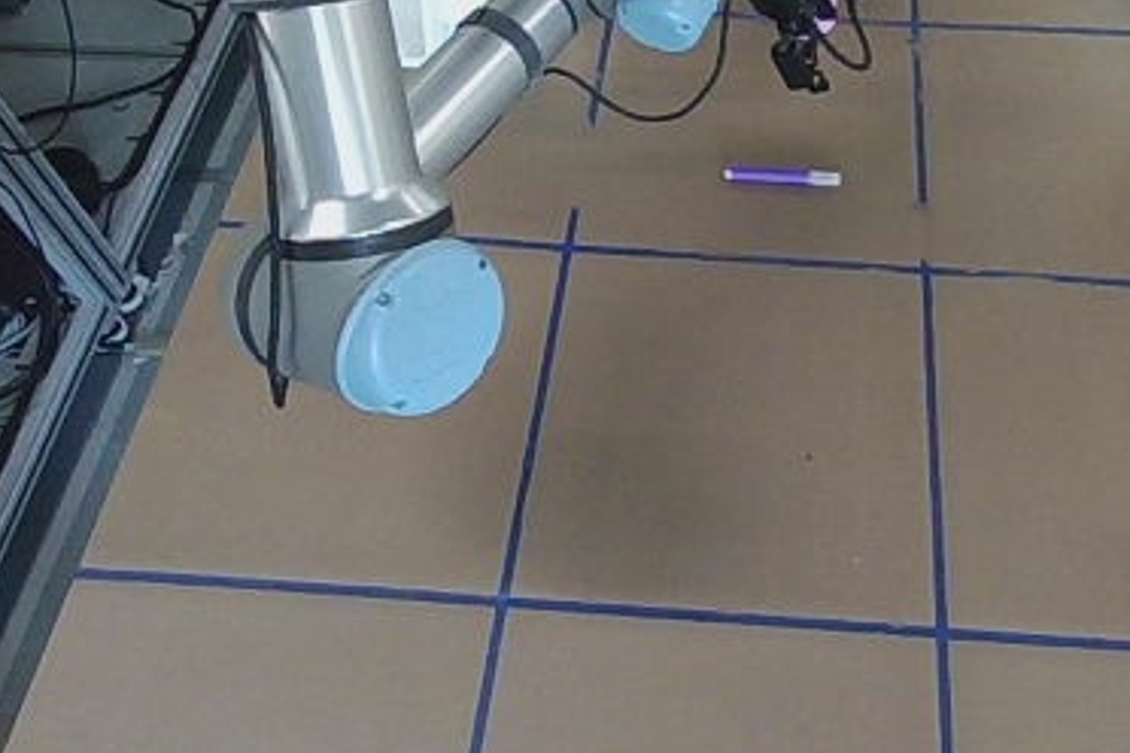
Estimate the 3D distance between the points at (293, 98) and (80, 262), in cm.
164.9
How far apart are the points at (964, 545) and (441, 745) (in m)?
0.50
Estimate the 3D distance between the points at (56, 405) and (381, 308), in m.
1.64
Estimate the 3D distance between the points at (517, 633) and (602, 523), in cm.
12.6
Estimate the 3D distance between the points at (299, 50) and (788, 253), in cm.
69.0
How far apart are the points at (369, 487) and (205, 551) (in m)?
0.16
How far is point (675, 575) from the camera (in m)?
1.04
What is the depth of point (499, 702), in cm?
97.4
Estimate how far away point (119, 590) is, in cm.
102.8
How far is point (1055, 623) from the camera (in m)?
1.01
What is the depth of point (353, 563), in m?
1.04
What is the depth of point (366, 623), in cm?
100.9
